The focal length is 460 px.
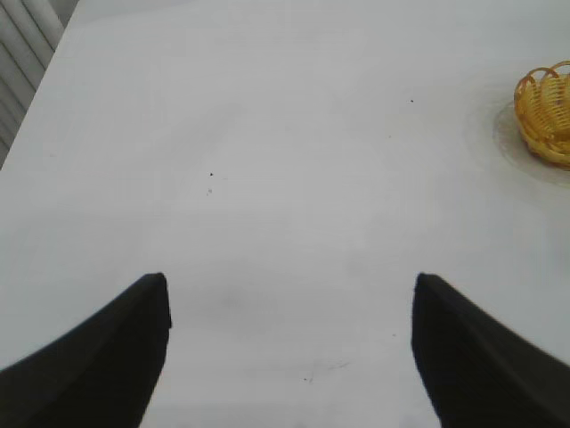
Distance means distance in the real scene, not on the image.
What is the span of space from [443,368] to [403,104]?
0.400 meters

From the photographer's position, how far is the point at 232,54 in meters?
0.517

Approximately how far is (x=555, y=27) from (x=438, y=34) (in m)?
0.139

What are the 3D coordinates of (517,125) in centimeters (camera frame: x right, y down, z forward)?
(22.2, -7.5, 45.2)

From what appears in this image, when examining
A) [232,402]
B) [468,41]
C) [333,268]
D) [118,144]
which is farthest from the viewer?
[468,41]

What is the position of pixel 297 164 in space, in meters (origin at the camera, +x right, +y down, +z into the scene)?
(0.006, -0.035, 0.425)

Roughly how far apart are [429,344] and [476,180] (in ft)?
1.098

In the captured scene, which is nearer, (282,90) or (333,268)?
(333,268)

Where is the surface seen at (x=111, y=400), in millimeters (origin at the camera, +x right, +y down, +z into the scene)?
(-34, 38, 89)

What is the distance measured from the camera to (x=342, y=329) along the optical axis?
1.104 ft

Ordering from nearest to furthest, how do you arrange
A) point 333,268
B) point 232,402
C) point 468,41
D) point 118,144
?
point 232,402 → point 333,268 → point 118,144 → point 468,41

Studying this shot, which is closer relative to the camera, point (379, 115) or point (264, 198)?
point (264, 198)

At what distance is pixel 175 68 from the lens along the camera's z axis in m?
0.505

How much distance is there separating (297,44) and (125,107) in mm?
203

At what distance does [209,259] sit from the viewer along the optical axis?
37.0 cm

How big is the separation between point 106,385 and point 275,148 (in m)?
0.362

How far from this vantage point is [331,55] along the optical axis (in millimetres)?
514

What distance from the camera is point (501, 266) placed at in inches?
14.33

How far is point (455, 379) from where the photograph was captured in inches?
3.81

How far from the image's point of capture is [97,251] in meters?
0.375

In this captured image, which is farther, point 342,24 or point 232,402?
point 342,24

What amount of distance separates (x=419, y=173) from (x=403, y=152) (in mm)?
28

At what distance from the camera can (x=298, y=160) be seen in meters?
0.428
